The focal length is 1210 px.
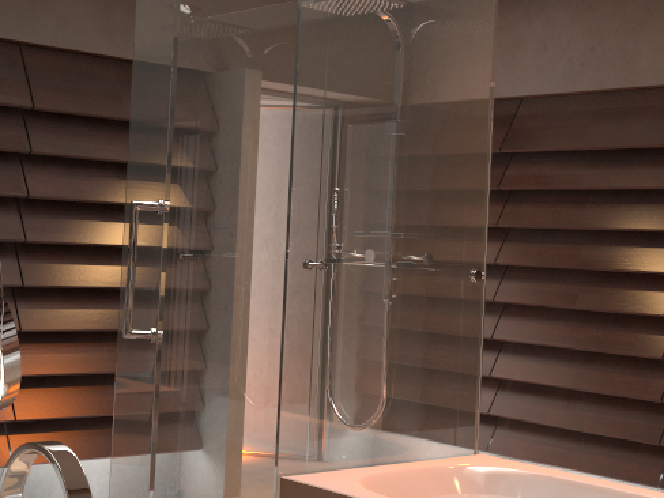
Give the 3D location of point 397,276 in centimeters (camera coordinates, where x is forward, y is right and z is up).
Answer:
(390, 21, -9)

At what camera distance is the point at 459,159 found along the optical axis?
4.08 metres

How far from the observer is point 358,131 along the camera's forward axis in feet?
12.3

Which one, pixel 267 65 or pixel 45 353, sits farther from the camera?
pixel 45 353

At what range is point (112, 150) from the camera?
212 inches

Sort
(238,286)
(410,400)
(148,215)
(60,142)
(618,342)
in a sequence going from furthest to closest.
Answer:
(618,342) → (60,142) → (238,286) → (410,400) → (148,215)

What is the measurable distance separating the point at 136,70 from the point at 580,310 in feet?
8.83

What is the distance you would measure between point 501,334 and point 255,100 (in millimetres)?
2122

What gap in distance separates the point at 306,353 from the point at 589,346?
7.91 feet

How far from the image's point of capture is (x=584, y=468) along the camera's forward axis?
18.7ft

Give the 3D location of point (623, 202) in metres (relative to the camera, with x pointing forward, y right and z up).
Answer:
(5.65, 1.36, 0.22)

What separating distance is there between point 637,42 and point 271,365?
7.76 ft

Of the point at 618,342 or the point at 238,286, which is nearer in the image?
the point at 238,286

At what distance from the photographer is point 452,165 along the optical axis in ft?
13.3

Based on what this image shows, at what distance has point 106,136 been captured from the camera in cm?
540

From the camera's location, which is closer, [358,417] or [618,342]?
[358,417]

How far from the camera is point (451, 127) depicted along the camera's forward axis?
4050mm

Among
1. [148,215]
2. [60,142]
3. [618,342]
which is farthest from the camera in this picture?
[618,342]

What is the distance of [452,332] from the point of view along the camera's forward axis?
4.08 meters

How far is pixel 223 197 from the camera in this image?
452 centimetres

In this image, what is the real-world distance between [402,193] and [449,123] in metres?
0.33

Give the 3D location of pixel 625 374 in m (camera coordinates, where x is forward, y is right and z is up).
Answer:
(5.59, 1.34, -0.57)

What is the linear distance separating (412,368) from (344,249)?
19.6 inches
